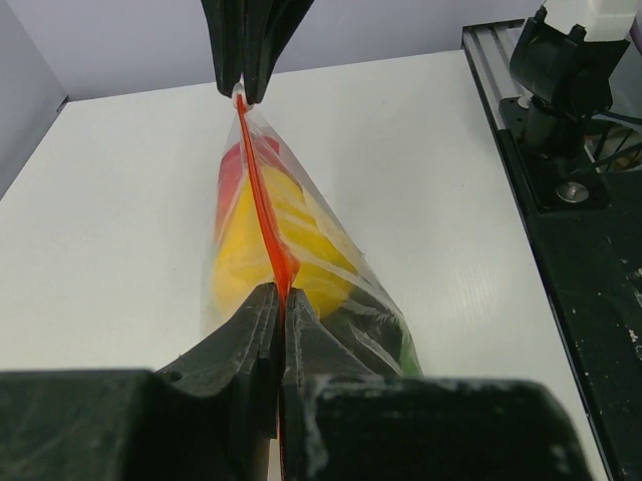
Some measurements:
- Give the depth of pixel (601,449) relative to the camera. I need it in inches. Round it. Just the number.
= 13
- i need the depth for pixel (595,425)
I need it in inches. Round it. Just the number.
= 13
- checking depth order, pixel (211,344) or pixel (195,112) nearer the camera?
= pixel (211,344)
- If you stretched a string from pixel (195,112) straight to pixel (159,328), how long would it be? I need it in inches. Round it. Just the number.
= 15
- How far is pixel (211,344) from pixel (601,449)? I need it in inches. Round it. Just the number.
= 14
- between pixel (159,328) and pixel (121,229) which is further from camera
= pixel (121,229)
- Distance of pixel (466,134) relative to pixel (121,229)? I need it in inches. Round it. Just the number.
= 18
